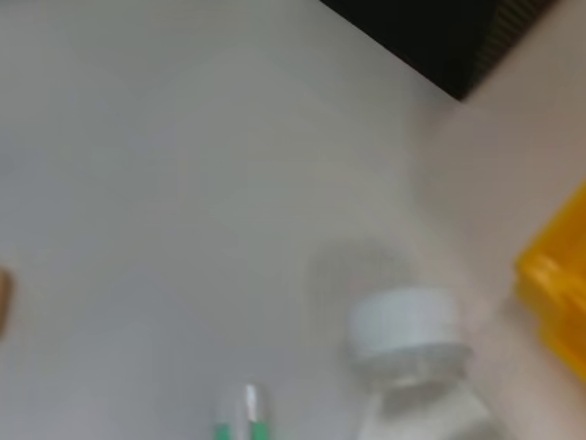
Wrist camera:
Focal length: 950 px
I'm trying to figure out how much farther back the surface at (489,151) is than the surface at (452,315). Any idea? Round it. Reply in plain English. The distance from the camera to the surface at (489,151) minus the distance to the surface at (452,315) comes out to 0.05 meters.
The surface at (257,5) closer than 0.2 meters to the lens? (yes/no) no
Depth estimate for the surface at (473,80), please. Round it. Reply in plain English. The depth of the surface at (473,80) is 0.31 meters.
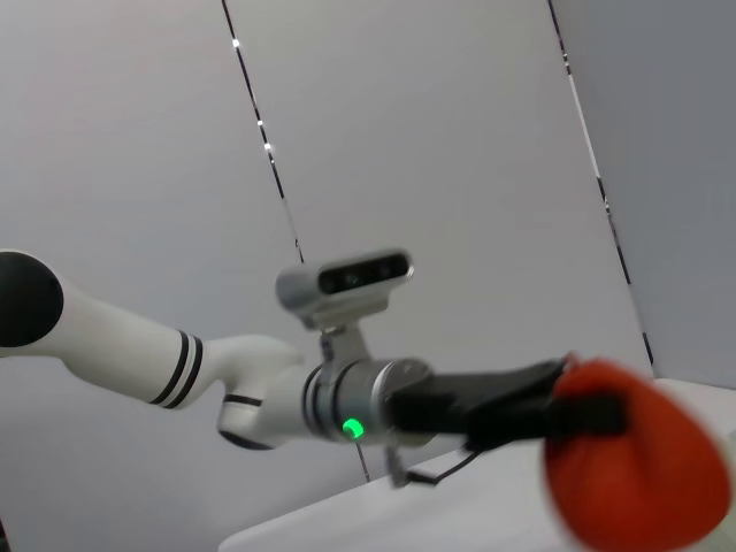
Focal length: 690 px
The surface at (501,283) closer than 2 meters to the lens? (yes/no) yes
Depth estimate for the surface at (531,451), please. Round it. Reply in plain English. The depth of the surface at (531,451) is 0.79 meters.
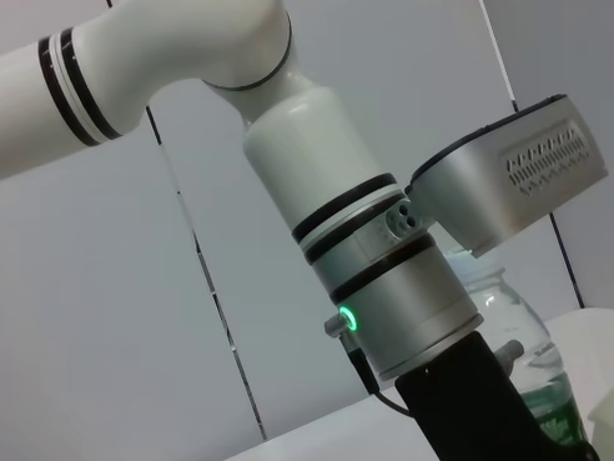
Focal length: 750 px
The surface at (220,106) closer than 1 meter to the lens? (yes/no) yes
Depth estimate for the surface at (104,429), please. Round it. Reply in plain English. The depth of the surface at (104,429) is 0.79 meters.
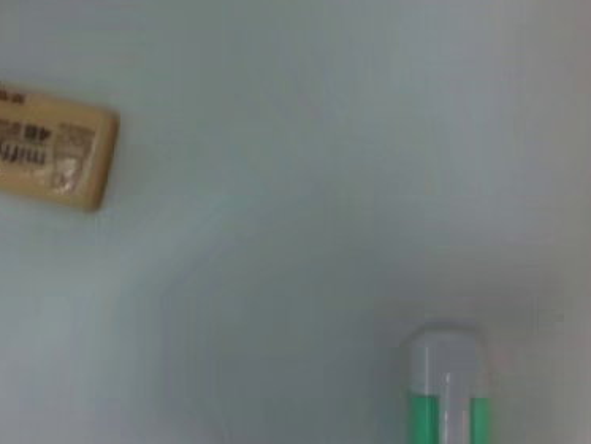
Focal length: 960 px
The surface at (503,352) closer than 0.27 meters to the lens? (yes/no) yes
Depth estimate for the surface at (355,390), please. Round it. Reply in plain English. The depth of the surface at (355,390) is 0.21 meters.
